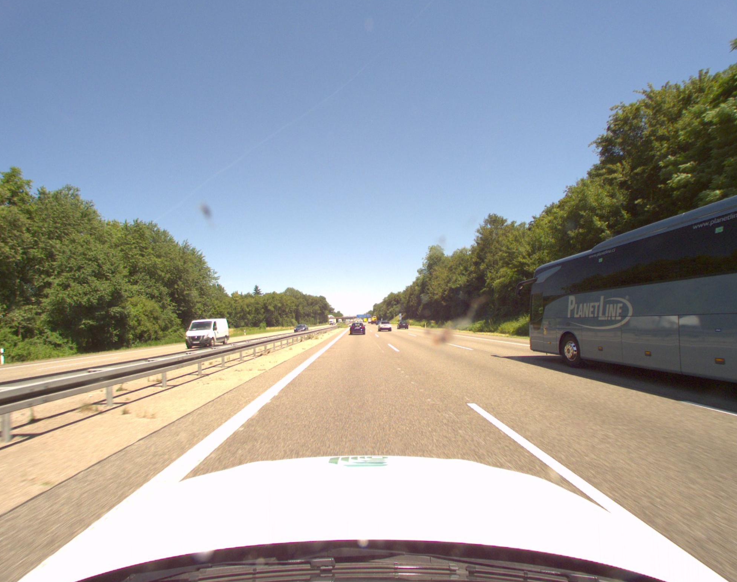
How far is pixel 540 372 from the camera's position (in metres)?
10.6

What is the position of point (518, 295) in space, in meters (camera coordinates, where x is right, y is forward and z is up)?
(16.30, 40.64, -0.60)

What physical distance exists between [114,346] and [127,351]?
284 inches

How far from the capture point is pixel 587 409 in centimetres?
620

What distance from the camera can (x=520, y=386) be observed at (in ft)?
27.4

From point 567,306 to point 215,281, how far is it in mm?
71080

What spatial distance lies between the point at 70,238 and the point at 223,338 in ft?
62.5

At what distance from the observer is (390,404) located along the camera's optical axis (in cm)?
668

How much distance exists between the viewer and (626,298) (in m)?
9.12

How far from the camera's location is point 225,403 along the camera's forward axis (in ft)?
22.5

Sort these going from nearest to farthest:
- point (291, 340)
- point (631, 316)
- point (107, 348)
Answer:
1. point (631, 316)
2. point (291, 340)
3. point (107, 348)

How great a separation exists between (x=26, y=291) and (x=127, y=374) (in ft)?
121

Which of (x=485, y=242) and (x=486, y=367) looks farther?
(x=485, y=242)

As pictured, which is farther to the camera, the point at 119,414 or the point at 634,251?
the point at 634,251

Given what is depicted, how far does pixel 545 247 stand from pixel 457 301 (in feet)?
115

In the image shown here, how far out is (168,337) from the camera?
163 ft

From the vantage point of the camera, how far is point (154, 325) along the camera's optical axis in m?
44.2

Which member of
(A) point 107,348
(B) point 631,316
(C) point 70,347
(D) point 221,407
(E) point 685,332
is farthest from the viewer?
(A) point 107,348

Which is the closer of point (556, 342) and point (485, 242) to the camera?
point (556, 342)

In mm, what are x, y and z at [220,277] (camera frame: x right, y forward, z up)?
(-29255, 70974, 2613)

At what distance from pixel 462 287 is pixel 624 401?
5621cm

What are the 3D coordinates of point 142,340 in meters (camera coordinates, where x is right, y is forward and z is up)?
(-28.28, 43.96, -6.11)

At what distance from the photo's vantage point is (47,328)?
32761mm
